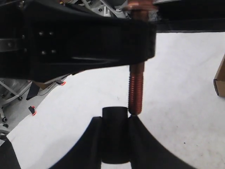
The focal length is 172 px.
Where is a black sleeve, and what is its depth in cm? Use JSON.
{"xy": [114, 137], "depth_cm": 10.5}
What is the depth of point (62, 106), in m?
0.584
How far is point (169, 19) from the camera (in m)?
0.646
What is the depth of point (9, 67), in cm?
12.7
